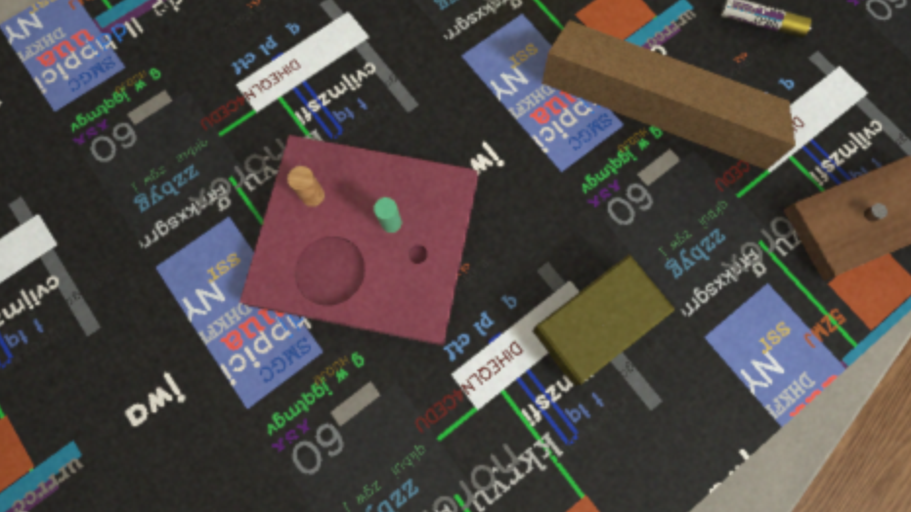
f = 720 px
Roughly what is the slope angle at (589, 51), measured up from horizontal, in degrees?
39°.
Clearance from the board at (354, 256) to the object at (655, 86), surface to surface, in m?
0.061 m.
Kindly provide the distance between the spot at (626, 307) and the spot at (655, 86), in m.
0.105 m.
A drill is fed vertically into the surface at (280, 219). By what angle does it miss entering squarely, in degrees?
0°.
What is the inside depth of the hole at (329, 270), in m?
0.005 m.
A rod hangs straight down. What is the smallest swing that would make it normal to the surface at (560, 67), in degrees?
88°.
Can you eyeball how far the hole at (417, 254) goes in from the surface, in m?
0.005 m.
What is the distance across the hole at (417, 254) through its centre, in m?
0.009 m.
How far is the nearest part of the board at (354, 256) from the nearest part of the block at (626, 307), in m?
0.039 m.
